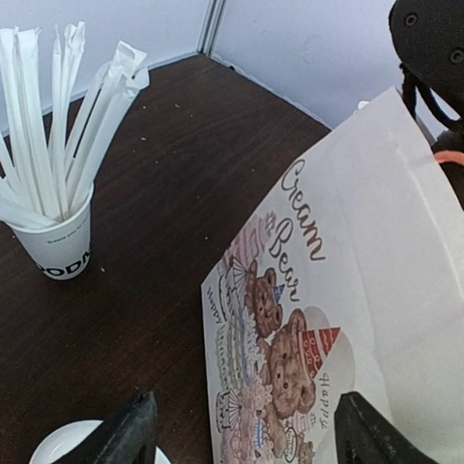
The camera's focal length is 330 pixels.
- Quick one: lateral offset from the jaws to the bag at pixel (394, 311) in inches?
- 2.4 in to the right, roughly.
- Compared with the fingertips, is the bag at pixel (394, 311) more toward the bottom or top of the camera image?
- The bag at pixel (394, 311) is nearer the top of the camera image than the fingertips.
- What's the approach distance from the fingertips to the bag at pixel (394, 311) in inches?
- Looks like 1.5 in.
